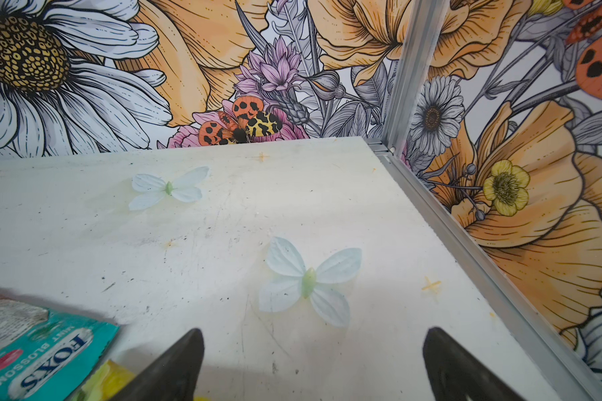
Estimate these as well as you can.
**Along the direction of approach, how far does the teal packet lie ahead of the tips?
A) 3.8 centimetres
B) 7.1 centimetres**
A)

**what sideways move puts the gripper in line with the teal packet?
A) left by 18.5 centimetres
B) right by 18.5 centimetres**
A)

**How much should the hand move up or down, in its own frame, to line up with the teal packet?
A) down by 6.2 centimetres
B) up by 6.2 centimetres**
A)

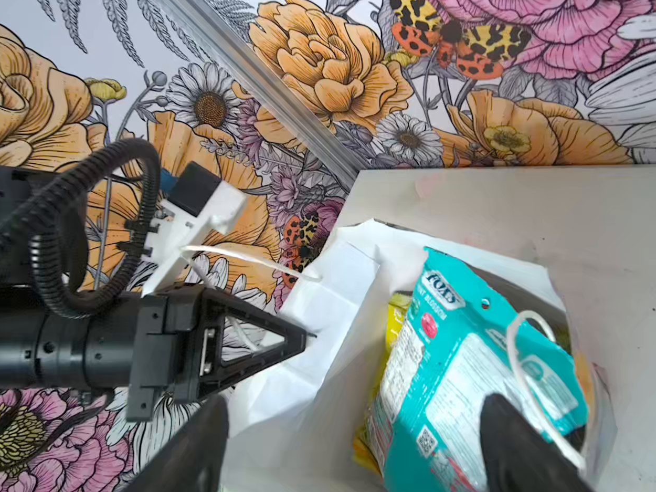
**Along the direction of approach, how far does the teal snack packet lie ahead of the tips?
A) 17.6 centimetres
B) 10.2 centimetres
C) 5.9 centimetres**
B)

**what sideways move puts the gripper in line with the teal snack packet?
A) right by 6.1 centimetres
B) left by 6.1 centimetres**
A)

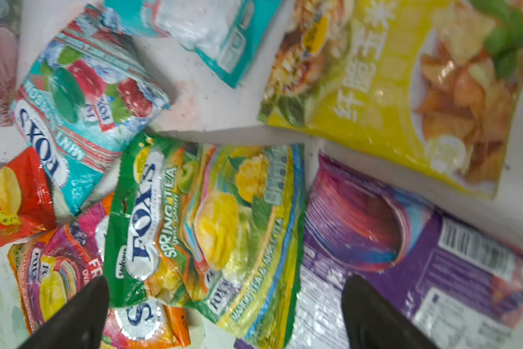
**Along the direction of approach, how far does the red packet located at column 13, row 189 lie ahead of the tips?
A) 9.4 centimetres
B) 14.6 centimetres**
B)

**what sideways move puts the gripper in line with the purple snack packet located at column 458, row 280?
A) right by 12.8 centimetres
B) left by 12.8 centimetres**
A)

